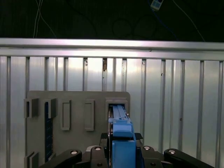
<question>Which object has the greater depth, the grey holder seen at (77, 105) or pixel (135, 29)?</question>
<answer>Pixel (135, 29) is the more distant one.</answer>
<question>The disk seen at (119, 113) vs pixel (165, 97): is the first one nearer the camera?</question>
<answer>yep</answer>
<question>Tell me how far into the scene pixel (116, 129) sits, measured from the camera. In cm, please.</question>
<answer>Pixel (116, 129) sits about 12.5 centimeters away.</answer>
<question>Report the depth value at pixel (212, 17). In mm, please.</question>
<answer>Looks like 1086 millimeters.</answer>
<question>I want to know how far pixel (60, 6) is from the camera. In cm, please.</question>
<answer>Approximately 109.3 centimeters.</answer>
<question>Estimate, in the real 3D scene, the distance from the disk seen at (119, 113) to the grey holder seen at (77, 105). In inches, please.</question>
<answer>Best guess: 4.8 inches.</answer>
